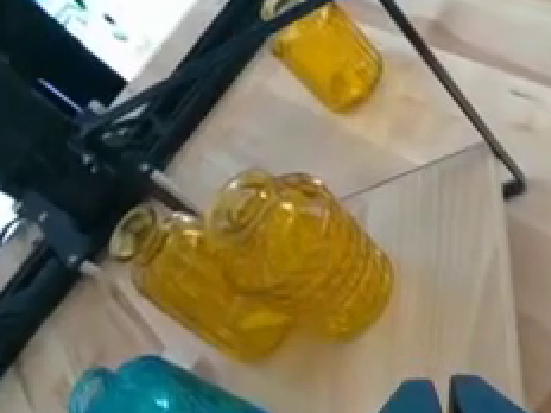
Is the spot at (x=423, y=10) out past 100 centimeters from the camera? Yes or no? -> no
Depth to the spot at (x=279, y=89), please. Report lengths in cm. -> 70.7 centimeters
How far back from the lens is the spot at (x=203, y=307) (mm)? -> 444 millimeters
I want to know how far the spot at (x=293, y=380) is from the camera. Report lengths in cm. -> 44.5 centimeters
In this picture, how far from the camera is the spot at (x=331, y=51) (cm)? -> 59.4 centimeters
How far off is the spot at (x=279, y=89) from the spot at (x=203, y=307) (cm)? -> 31.3 centimeters
